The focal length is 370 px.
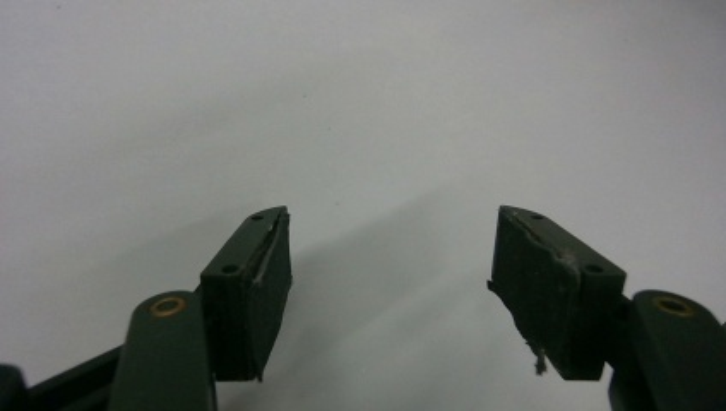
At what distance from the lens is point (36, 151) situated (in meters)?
0.13

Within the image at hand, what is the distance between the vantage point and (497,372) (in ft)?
0.46

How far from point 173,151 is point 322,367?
97 millimetres

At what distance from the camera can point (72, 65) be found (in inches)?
5.70

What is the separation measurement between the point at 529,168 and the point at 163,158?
15.8 cm

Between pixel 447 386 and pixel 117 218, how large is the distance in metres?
0.13

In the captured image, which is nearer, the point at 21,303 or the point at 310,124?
the point at 21,303

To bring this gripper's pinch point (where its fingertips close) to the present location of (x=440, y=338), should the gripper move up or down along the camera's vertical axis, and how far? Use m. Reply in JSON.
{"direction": "down", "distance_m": 0.042}

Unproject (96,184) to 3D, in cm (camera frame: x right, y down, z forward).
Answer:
(-9.5, -0.8, 13.2)

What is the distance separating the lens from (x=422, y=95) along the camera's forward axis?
0.577 ft

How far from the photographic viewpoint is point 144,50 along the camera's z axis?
0.15 meters

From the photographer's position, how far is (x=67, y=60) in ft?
0.48

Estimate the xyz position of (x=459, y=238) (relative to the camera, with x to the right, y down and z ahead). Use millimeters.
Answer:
(40, 14, 155)

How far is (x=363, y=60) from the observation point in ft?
0.58

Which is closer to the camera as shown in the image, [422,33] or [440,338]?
[440,338]

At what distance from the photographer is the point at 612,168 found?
185 millimetres

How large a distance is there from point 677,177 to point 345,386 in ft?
0.65

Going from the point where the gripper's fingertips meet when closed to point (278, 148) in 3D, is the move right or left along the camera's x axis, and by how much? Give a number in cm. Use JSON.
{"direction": "left", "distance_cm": 4.4}

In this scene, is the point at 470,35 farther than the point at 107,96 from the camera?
Yes

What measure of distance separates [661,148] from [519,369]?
0.487 feet

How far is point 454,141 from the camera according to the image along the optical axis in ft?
0.56

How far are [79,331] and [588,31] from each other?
0.28 m

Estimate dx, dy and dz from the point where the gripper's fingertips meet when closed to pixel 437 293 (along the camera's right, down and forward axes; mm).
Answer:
(19, 27, 31)

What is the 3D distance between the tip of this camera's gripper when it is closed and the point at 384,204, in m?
0.04

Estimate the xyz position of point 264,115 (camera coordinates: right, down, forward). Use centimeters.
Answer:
(-4.1, -3.8, 15.5)
